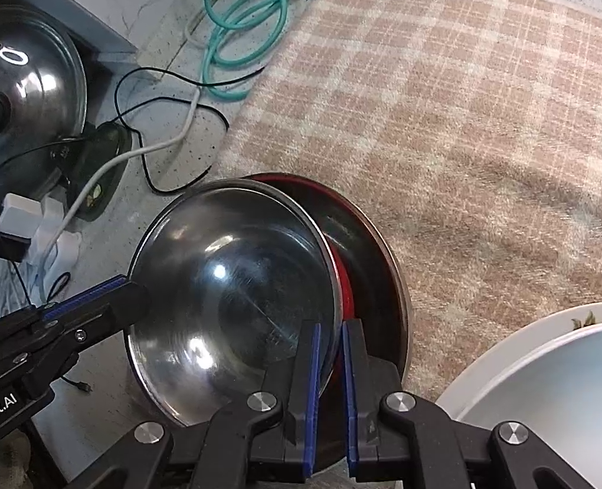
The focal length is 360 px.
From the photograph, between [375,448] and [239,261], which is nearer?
[375,448]

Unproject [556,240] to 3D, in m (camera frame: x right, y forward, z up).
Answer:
(0.140, 0.165, 0.002)

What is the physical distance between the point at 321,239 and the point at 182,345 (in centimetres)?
9.8

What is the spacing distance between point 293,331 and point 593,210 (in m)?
0.176

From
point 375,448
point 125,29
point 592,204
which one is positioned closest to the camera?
point 375,448

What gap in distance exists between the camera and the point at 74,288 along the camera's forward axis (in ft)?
1.314

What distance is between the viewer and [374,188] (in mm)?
220

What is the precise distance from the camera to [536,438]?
0.195 feet

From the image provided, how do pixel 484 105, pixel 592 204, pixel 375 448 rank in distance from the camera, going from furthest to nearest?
pixel 484 105
pixel 592 204
pixel 375 448

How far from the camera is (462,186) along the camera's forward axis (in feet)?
0.636

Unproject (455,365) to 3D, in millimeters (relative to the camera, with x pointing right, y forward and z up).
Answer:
(84, 180, -67)

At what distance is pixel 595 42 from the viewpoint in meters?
0.167

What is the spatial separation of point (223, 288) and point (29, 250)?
1.207 feet

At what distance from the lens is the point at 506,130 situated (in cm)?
18.8

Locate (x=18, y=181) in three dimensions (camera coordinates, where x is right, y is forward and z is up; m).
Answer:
(-0.419, 0.411, 0.088)

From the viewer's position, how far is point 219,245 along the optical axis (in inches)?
6.96

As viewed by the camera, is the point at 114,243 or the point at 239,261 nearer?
the point at 239,261

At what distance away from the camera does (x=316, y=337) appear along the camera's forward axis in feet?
0.357

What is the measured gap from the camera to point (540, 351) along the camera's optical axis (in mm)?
115

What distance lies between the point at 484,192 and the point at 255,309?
0.141 m

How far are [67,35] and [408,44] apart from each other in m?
0.471

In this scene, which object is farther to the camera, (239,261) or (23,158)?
(23,158)

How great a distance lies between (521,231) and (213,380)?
0.597 feet
